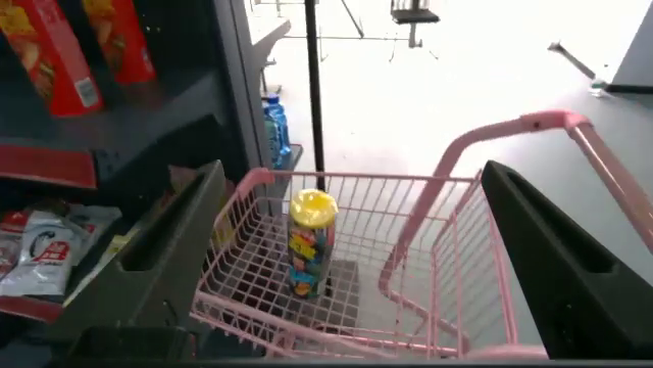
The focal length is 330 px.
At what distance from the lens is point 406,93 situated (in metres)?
2.760

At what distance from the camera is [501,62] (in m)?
3.168

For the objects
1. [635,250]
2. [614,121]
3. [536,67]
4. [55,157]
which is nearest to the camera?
[55,157]

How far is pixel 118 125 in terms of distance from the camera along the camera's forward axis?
1.410ft

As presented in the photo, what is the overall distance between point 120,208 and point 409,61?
3032 mm

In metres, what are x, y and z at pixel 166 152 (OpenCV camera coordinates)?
(-0.357, -0.072, 0.747)

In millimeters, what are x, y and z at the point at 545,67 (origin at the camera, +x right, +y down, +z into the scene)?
(1946, -1038, 2940)

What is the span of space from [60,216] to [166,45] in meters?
0.515

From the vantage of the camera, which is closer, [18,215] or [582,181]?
[18,215]

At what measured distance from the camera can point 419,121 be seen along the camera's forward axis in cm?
242.9

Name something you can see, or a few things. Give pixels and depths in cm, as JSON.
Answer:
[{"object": "cart", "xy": [531, 125], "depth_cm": 55.0}]

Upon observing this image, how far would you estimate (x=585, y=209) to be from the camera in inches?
64.55

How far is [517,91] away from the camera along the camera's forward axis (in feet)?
8.785

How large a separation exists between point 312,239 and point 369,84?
265.4cm

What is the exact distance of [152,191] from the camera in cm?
83.6

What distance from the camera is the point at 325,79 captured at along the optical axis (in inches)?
120.43

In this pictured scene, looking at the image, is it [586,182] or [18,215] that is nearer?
[18,215]

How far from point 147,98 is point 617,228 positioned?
195.6cm
